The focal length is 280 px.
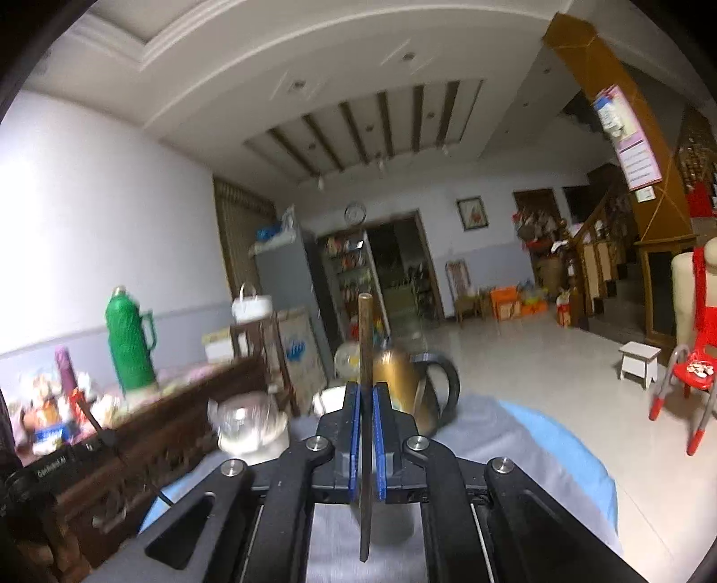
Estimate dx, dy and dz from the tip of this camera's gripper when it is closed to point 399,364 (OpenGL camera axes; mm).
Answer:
(71, -58, -400)

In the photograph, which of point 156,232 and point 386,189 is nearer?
point 156,232

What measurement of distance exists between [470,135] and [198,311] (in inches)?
159.67

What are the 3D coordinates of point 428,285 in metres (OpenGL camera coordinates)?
(1.172, 0.544, -4.830)

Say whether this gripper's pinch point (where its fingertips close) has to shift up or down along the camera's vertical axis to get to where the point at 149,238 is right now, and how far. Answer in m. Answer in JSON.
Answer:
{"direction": "up", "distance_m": 0.610}

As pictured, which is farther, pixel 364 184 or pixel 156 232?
pixel 364 184

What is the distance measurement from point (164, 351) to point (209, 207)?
1.575m

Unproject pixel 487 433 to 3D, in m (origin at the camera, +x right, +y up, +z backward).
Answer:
(0.253, -0.237, -0.483)

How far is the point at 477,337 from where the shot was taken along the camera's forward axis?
324.8cm

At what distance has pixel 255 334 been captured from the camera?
169.9 centimetres

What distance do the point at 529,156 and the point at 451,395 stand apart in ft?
17.740

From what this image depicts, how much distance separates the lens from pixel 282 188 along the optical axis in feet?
12.128

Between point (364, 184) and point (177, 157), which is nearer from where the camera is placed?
point (177, 157)

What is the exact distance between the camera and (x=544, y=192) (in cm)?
391.7

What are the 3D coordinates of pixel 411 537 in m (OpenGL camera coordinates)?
(0.067, -0.304, -0.285)

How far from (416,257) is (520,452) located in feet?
15.165

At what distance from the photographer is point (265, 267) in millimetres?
3011

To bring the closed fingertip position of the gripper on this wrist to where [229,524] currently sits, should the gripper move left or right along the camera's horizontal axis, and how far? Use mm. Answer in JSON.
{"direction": "left", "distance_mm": 34}

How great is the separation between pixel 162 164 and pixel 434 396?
8.594 ft

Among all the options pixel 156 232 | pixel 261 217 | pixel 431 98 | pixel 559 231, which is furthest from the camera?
pixel 559 231

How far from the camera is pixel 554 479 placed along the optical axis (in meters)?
0.282

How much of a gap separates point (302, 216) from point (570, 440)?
4.947 m

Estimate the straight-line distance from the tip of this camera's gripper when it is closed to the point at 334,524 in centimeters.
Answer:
36.3

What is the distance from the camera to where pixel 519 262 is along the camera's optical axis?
13.732 ft

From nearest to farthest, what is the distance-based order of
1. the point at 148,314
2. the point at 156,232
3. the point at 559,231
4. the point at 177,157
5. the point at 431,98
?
the point at 148,314 < the point at 156,232 < the point at 177,157 < the point at 431,98 < the point at 559,231

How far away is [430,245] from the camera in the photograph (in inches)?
174.80

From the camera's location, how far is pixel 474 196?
164.44 inches
